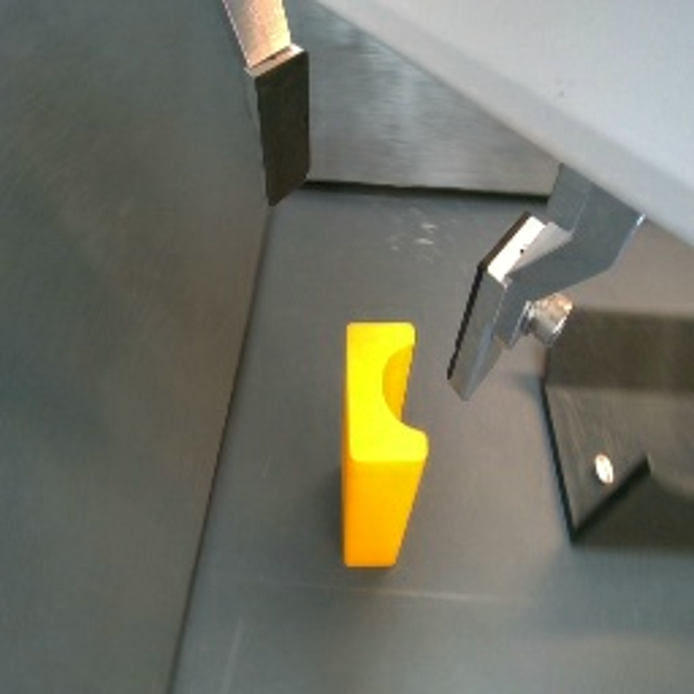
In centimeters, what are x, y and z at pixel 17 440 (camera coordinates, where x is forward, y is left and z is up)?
(17.7, 13.5, -2.9)

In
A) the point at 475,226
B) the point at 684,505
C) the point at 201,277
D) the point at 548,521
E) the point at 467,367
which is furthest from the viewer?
the point at 475,226

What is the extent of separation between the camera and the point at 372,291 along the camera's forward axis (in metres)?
0.325

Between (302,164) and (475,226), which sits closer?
(302,164)

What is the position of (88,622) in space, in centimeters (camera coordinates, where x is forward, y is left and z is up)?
(18.0, 10.8, -8.8)

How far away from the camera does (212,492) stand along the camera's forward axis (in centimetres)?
25.2

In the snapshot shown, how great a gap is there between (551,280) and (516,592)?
17.7 cm

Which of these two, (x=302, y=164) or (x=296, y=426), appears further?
(x=296, y=426)

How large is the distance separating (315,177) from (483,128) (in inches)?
5.76

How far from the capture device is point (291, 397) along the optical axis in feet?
0.925

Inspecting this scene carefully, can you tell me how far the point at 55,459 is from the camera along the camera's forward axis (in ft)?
0.610

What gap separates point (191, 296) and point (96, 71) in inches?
4.54

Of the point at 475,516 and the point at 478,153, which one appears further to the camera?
the point at 478,153

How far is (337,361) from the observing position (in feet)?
0.969

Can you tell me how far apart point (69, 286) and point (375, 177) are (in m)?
0.245

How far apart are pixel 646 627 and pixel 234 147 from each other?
356mm

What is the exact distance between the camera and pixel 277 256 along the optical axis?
341mm

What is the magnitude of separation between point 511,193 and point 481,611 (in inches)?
10.25

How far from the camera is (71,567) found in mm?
180

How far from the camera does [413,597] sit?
0.226 meters

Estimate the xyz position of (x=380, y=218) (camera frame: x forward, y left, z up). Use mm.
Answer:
(363, -36, 84)

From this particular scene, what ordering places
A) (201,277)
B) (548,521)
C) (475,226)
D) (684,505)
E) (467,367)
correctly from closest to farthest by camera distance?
(467,367)
(684,505)
(548,521)
(201,277)
(475,226)

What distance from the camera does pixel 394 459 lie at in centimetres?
15.4
